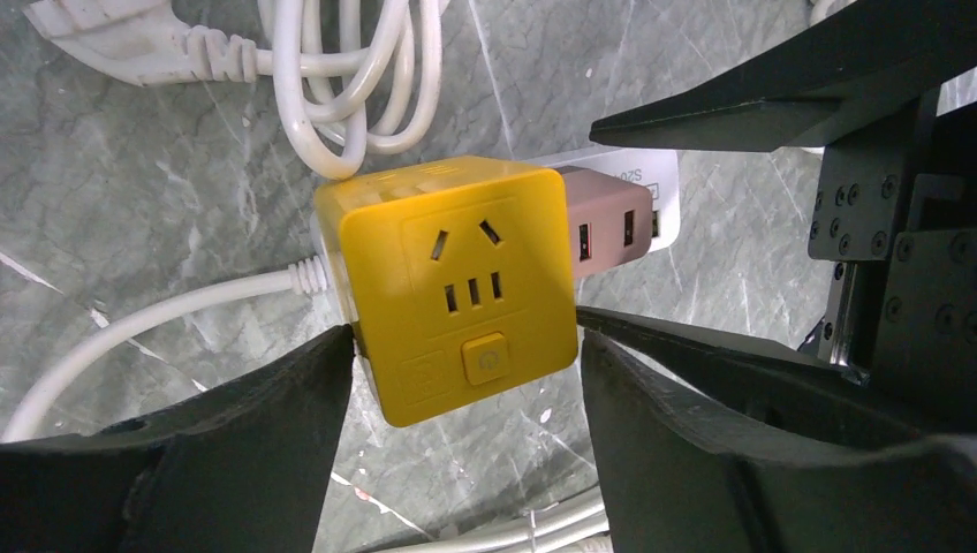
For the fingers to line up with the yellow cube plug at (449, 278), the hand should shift 0.3cm to the left.
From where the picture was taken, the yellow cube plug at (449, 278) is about 12.3cm away.
